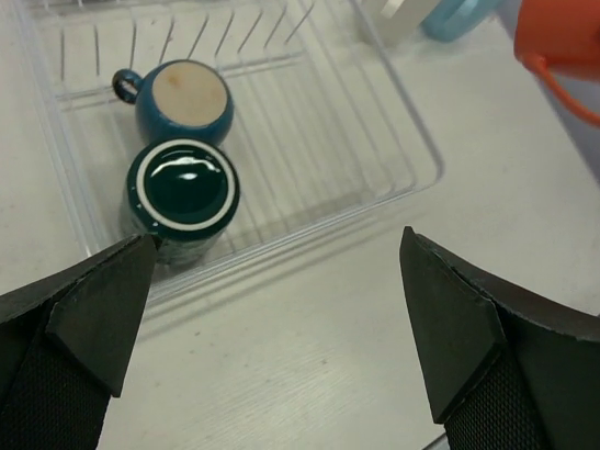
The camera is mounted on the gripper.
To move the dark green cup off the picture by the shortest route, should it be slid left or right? left
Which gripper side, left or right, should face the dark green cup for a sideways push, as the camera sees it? left
